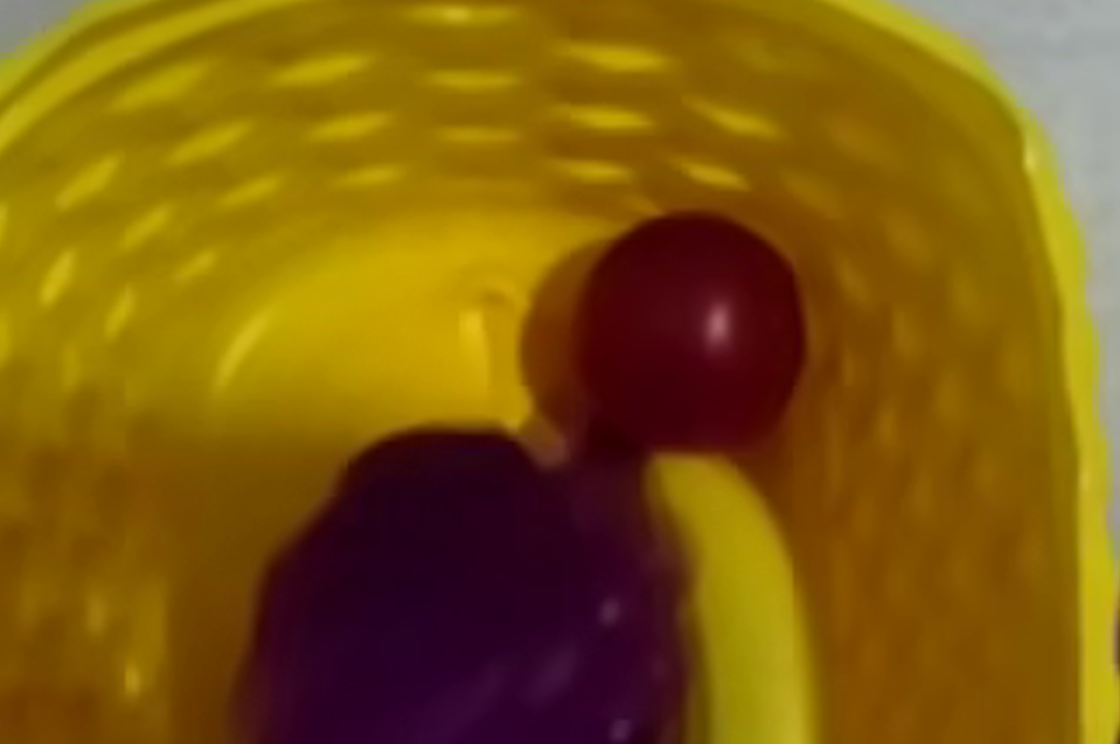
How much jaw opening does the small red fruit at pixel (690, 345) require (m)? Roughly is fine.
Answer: Roughly 0.05 m.
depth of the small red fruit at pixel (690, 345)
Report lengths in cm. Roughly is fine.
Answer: Roughly 26 cm.
